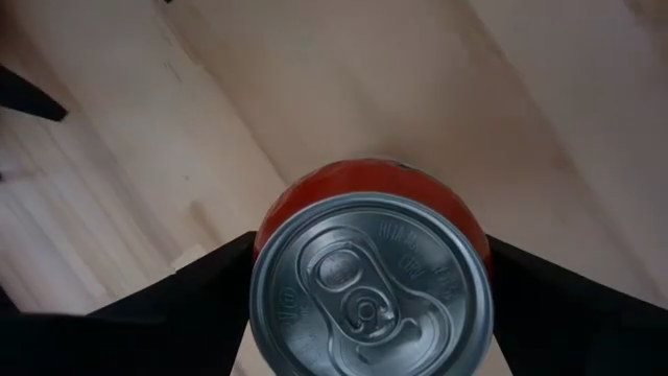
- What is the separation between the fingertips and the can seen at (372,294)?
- About 3.0 cm.
